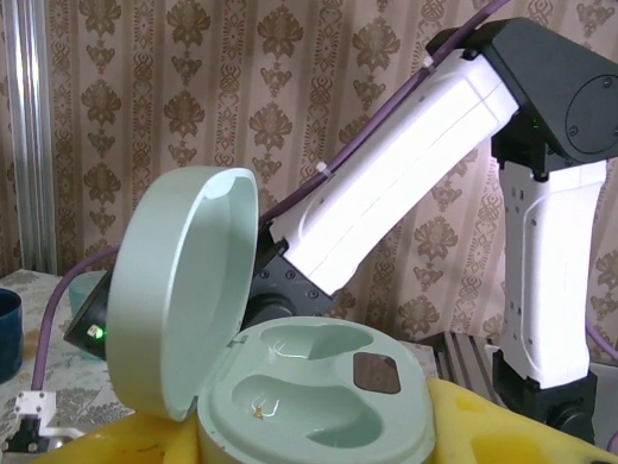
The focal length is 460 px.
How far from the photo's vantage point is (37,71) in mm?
739

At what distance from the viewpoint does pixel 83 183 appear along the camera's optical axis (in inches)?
31.35

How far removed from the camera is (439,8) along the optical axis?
2.117 ft

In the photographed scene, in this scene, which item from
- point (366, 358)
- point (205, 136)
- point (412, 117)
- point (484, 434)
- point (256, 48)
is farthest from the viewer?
point (205, 136)

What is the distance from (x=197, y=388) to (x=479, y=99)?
276 millimetres

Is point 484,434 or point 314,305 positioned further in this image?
point 314,305

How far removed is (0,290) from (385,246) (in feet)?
1.743

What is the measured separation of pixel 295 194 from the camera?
1.118 ft

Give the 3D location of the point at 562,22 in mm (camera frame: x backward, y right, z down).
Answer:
(-628, 344, -285)

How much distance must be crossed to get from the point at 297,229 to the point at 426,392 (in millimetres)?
231

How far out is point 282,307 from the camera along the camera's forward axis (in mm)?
295

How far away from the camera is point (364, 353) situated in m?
0.090

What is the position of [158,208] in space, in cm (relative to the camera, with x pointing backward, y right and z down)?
(-6.3, -2.0, -0.3)

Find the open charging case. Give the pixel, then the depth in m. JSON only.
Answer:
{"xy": [307, 368], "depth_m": 0.083}

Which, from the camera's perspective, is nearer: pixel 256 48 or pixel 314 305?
pixel 314 305

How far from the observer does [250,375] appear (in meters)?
0.078

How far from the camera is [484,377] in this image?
2.120 ft

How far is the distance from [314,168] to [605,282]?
487 millimetres
